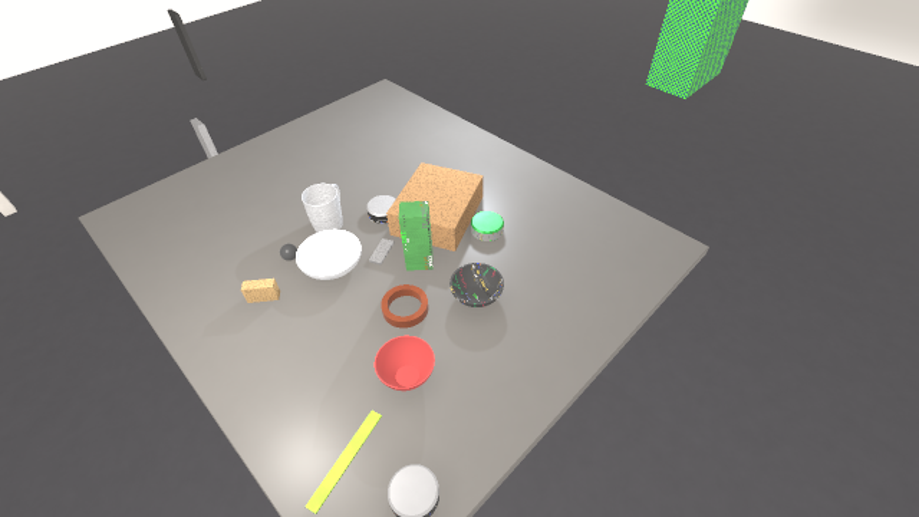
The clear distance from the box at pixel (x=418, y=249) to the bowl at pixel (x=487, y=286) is 71 mm.
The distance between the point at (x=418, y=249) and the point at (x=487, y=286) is 182 mm.
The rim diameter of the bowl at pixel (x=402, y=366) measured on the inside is 112 mm.
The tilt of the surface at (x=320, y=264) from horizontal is 1°.
